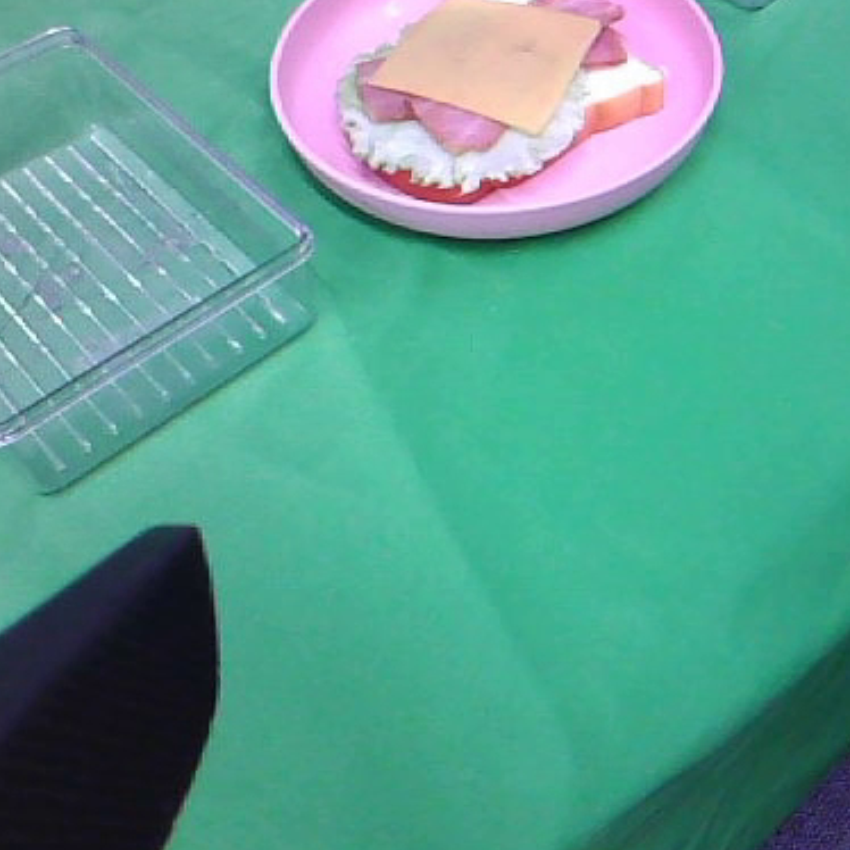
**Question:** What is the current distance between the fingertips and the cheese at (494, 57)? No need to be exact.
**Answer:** 17 inches

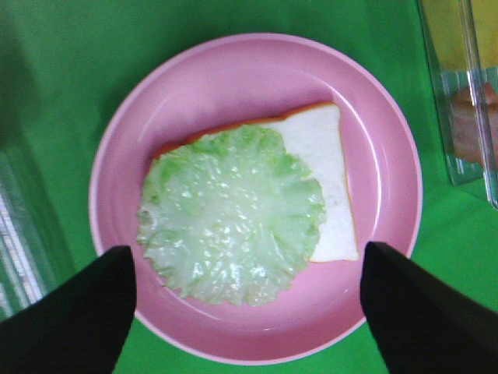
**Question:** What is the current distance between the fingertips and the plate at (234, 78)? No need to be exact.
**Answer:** 6 inches

